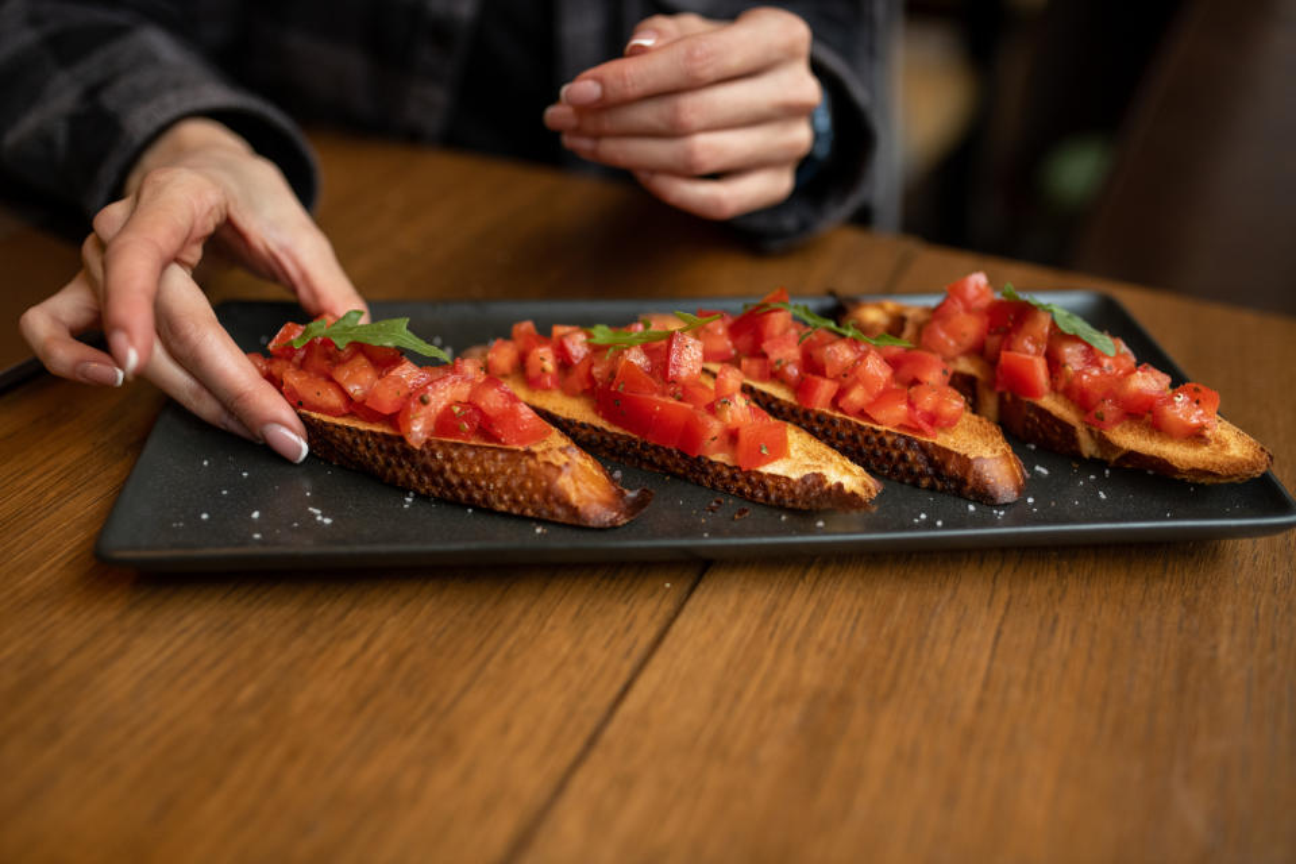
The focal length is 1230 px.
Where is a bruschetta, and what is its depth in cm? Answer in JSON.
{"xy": [1071, 382], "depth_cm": 38.5}
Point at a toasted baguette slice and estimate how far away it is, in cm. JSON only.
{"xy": [1069, 419], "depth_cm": 37.9}
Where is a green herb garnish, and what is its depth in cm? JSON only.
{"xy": [369, 335], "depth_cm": 35.9}
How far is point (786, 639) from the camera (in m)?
0.319
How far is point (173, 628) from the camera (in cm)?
31.4
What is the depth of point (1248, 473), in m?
0.357
